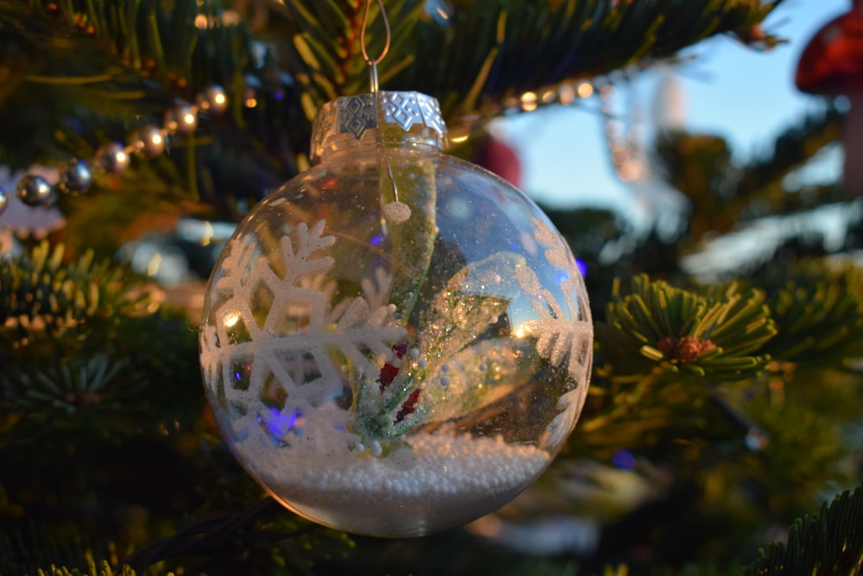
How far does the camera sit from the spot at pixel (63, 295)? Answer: Estimated at 297mm.
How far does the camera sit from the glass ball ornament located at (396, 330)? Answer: Estimated at 228mm.
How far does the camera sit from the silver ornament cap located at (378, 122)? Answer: Estimated at 249mm.
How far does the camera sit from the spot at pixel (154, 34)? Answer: Estimated at 283mm.
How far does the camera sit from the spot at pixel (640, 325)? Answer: Estimated at 265mm.
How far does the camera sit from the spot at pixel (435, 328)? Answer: Estimated at 231mm.
